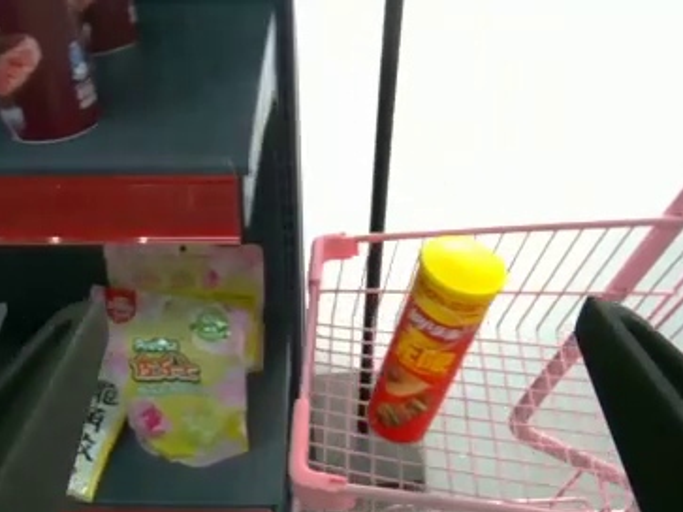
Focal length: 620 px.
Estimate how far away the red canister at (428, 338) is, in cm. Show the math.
True size: about 6.2 cm
Opposite edges: (396, 327), (467, 351)
Apparent size = sqrt((467 - 396)^2 + (351 - 327)^2) = 75 px
Depth = focal length * true size / apparent size = 620 * 6.2 / 75 = 51.3 cm
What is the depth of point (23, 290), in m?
0.838
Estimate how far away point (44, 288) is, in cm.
83.3
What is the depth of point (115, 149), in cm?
37.7
